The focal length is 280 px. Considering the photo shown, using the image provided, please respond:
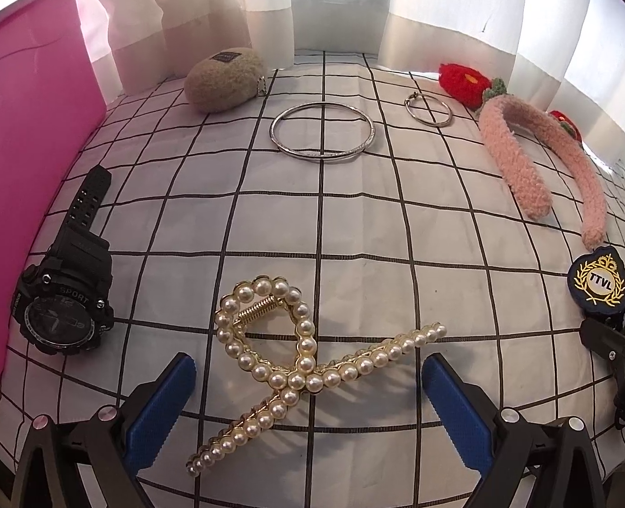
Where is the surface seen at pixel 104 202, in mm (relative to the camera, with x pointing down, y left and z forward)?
(-41, 149, 157)

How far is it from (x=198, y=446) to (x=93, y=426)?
53 mm

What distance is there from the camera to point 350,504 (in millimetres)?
77

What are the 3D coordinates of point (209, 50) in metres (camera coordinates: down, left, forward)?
(-0.228, 0.110, 0.230)

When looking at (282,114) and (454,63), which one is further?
(454,63)

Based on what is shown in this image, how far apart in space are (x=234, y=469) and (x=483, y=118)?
0.283 meters

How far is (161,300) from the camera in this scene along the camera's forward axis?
0.121 m

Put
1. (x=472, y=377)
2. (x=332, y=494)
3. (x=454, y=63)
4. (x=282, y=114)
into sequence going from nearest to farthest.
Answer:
(x=332, y=494)
(x=472, y=377)
(x=282, y=114)
(x=454, y=63)

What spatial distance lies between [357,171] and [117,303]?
157 mm

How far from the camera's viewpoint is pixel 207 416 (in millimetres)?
96

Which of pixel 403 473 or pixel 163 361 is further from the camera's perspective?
pixel 163 361

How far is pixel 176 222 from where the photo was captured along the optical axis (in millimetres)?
144

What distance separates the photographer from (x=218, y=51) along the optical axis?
234 millimetres

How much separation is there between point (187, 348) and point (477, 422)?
11.7 cm

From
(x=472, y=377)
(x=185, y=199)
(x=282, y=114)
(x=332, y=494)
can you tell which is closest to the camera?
(x=332, y=494)

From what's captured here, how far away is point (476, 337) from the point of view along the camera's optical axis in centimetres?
11.4

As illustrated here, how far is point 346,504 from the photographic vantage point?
0.254 ft

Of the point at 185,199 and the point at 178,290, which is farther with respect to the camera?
the point at 185,199

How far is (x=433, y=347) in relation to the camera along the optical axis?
11.2 cm

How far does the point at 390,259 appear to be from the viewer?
0.436 ft

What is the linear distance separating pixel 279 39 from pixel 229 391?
0.935 feet

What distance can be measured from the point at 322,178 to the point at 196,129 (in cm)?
11.5

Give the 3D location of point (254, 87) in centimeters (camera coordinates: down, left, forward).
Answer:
(-13.4, 4.6, 19.1)
